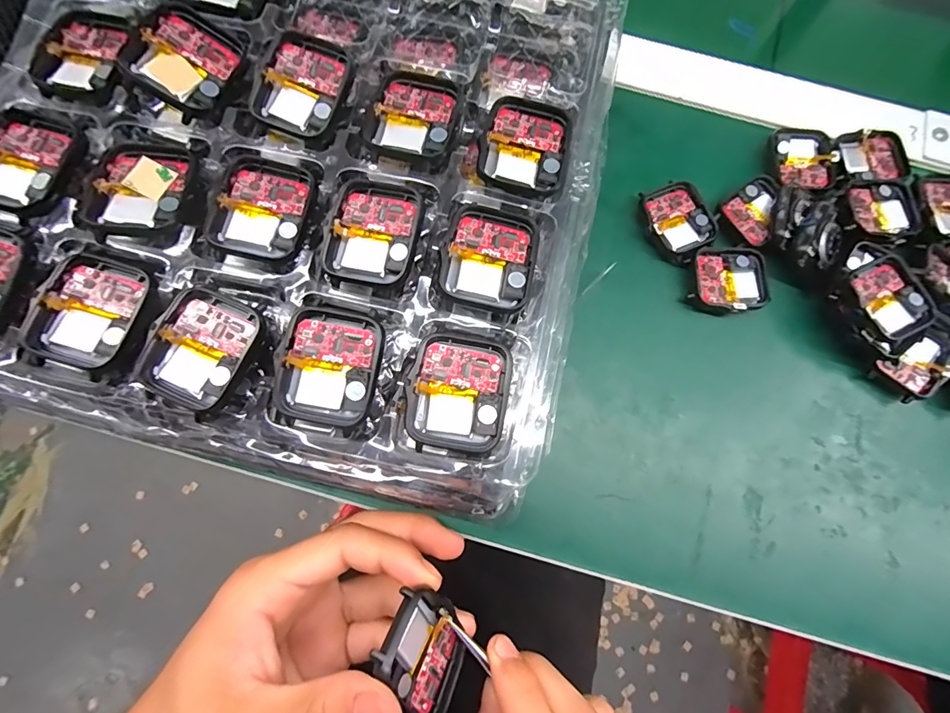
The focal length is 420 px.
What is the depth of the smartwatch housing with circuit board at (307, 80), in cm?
18.5
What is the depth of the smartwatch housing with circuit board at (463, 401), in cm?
16.4
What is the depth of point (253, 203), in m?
0.17
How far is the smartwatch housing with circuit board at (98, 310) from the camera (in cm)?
16.5
